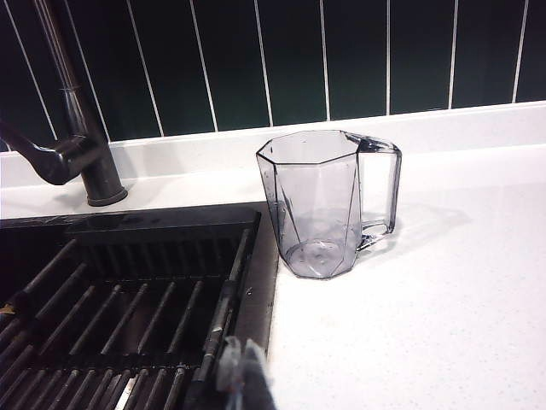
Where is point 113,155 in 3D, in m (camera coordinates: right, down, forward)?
(-0.233, -0.068, 0.554)

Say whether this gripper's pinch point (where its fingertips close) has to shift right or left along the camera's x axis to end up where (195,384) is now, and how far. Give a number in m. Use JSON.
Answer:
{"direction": "left", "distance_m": 0.041}

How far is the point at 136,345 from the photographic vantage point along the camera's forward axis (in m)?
0.37

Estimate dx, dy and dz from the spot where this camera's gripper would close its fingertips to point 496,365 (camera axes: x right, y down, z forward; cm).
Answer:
(13.3, 5.5, 12.6)

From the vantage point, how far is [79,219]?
45.4 cm

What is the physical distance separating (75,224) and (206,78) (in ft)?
0.79

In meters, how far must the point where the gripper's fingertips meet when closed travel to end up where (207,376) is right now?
0.17

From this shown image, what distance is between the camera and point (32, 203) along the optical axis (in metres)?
0.53

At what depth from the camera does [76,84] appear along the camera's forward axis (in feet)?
1.46

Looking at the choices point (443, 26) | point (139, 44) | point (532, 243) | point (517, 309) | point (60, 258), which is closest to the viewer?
point (517, 309)

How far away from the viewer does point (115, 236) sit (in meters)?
0.42

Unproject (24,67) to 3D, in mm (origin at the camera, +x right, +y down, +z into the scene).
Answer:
(-340, -182, 521)

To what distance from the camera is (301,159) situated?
0.979 ft

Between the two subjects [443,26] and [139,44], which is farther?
[139,44]

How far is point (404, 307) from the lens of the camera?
0.27 meters

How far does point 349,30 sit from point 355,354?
38.3 centimetres

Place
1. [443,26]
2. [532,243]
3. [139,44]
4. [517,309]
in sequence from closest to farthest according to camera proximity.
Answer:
[517,309] → [532,243] → [443,26] → [139,44]

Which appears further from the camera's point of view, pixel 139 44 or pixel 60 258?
pixel 139 44

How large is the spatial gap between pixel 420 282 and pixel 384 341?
66 millimetres

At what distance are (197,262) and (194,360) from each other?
0.12 m

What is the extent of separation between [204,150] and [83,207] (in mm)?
172

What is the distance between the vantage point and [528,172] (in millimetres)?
438

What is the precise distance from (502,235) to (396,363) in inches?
6.86

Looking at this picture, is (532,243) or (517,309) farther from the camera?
(532,243)

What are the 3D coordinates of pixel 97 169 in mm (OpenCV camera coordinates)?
(-220, -42, 477)

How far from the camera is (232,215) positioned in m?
0.41

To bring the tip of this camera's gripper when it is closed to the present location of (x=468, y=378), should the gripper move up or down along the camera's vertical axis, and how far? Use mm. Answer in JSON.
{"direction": "down", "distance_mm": 60}
